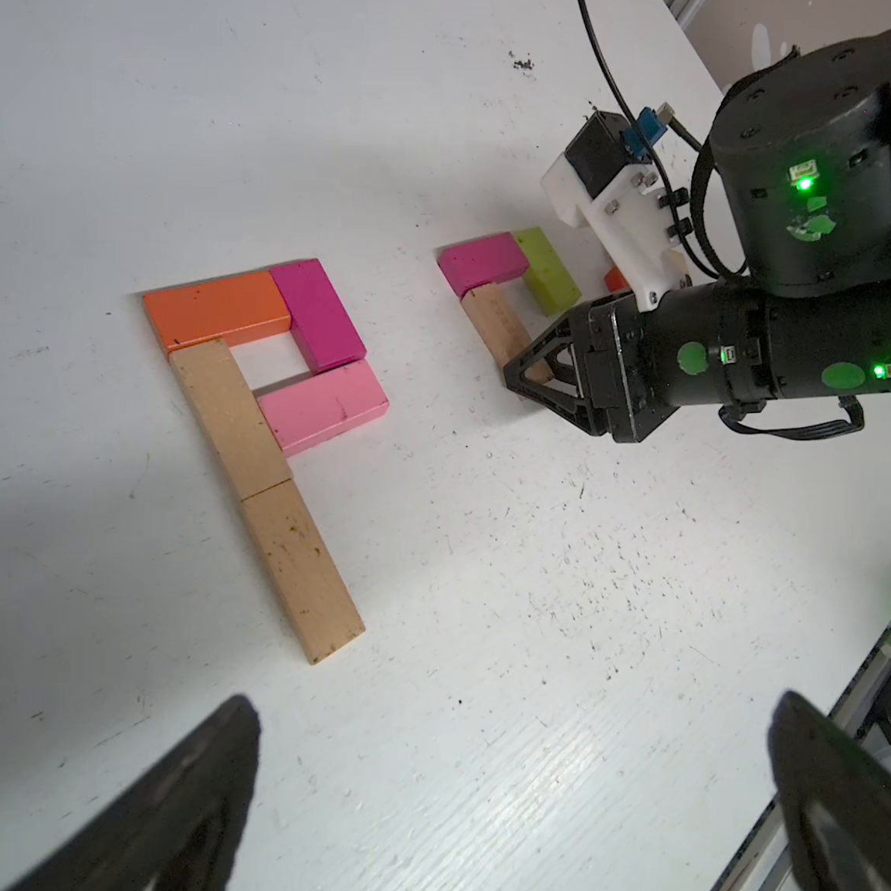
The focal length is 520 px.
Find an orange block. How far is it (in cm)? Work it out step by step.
Location: (233, 310)
Endpoints: (210, 281), (222, 340)
Apparent size = √((222 - 210)² + (340 - 281)²) = 60 px
Real size ≈ 3.1 cm
Distance = focal length · real size / apparent size = 520 · 3.1 / 60 = 26.9 cm
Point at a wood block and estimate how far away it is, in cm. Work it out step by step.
Location: (316, 600)
Endpoints: (262, 492), (338, 647)
Apparent size = √((338 - 262)² + (647 - 492)²) = 173 px
Real size ≈ 7.4 cm
Distance = focal length · real size / apparent size = 520 · 7.4 / 173 = 22.2 cm
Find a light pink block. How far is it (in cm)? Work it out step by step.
Location: (337, 401)
Endpoints: (271, 428), (376, 380)
Apparent size = √((376 - 271)² + (428 - 380)²) = 115 px
Real size ≈ 5.7 cm
Distance = focal length · real size / apparent size = 520 · 5.7 / 115 = 25.8 cm
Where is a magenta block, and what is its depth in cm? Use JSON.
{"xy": [480, 262], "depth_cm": 35.3}
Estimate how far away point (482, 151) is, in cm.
42.0
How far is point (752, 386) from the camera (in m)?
0.23
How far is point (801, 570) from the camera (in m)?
0.41
